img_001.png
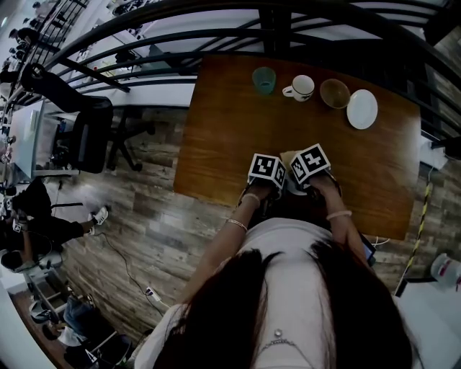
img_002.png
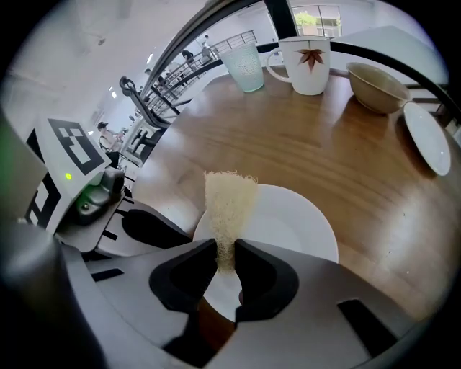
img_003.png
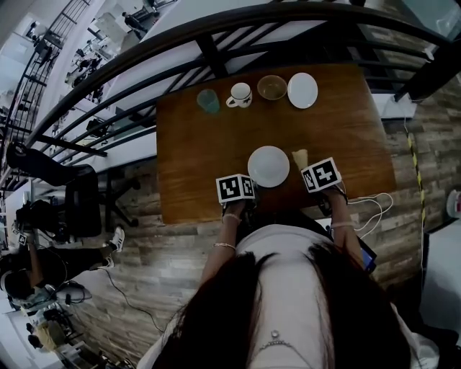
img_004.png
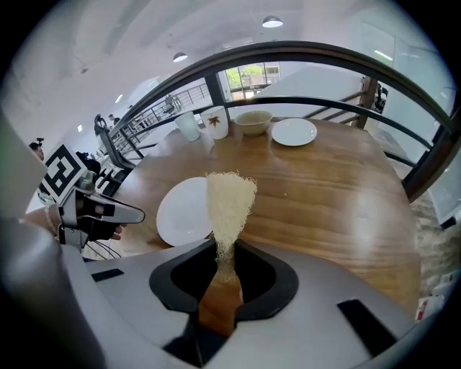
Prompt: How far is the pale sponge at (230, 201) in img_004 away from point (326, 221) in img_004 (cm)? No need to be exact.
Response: 16

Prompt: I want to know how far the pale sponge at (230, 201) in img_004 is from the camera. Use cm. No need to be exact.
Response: 10

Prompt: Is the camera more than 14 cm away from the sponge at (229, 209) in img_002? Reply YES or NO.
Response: NO

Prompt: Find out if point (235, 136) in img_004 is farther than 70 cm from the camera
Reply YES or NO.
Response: NO

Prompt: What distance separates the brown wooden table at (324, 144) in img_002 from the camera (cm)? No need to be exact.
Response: 10

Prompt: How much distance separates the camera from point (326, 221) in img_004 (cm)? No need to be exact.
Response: 13

